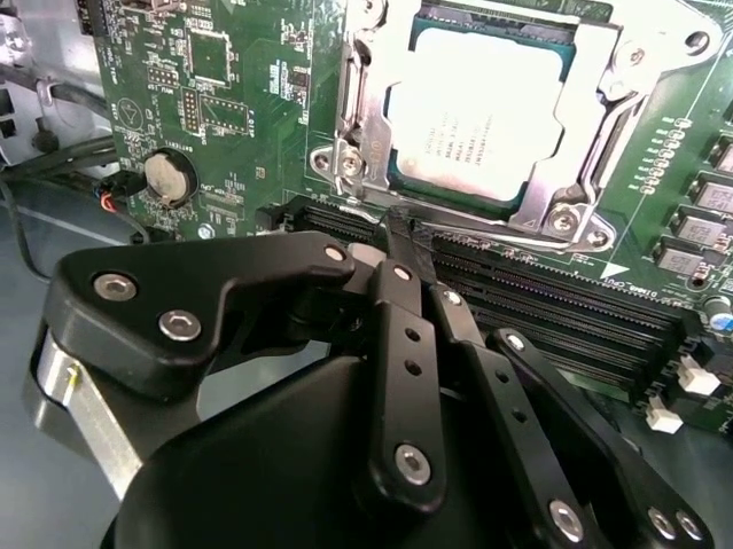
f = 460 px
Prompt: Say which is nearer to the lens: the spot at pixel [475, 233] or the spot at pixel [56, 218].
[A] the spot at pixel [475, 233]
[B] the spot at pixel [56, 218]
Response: A

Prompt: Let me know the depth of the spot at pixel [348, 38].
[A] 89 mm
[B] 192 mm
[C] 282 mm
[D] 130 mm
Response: D

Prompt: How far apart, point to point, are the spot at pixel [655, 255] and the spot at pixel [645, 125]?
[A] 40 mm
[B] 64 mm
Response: A

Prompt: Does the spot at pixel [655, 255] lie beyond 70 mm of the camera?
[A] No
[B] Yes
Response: B

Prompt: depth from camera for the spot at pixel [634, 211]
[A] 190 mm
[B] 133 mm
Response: B

